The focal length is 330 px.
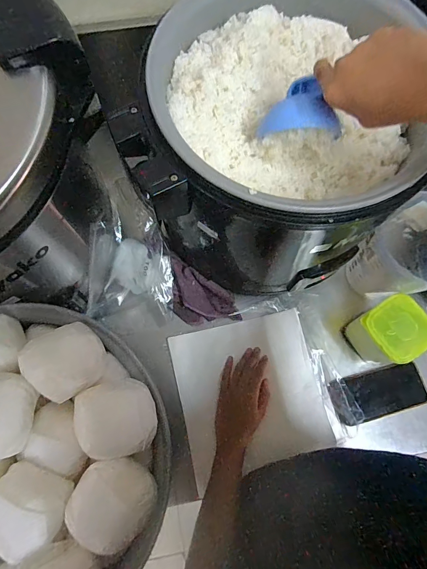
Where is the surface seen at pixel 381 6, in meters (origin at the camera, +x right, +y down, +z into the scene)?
(0.208, -0.345, 0.437)

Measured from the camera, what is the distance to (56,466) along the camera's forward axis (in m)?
0.340

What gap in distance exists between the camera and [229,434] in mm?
538

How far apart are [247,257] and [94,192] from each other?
27.8 cm

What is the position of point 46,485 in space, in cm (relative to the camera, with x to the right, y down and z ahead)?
(-16.7, 20.1, 32.2)

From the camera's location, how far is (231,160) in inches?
16.65

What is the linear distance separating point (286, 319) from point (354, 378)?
0.496ft

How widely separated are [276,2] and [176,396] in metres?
0.609

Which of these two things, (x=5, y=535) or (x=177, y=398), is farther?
(x=177, y=398)

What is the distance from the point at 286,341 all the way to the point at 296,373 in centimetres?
5.8

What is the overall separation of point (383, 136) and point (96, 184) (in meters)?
0.380

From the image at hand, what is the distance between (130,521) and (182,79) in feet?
1.598

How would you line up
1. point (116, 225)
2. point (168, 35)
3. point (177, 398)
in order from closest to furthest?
1. point (168, 35)
2. point (116, 225)
3. point (177, 398)

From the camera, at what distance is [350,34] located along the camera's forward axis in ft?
1.537

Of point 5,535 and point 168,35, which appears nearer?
point 5,535

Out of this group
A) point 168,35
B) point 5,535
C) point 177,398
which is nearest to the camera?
point 5,535

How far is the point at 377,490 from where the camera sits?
320mm

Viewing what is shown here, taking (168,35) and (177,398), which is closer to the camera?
(168,35)

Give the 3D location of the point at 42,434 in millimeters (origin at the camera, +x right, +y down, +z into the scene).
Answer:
(-182, 160, 344)

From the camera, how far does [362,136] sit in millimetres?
435

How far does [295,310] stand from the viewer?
24.89 inches

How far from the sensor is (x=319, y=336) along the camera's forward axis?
61.4 centimetres

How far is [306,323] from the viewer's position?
62.6 centimetres
